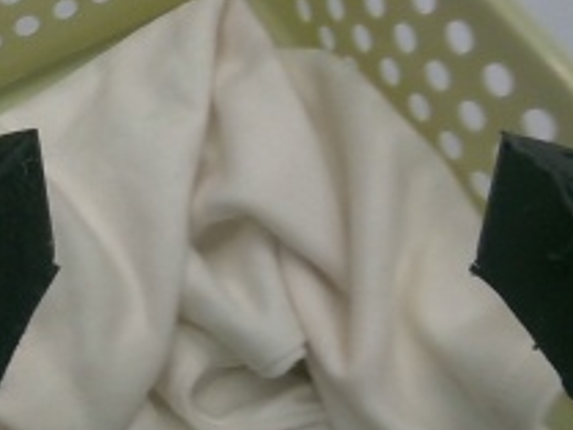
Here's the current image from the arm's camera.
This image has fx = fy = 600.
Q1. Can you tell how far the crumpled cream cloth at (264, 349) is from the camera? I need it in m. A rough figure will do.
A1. 0.16 m

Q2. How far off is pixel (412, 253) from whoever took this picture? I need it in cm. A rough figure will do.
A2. 17 cm

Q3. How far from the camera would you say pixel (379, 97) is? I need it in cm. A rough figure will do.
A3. 18 cm

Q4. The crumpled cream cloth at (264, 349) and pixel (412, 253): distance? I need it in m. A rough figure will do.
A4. 0.05 m

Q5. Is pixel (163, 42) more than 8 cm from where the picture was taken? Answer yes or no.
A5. yes

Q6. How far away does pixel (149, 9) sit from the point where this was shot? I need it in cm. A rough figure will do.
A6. 23 cm

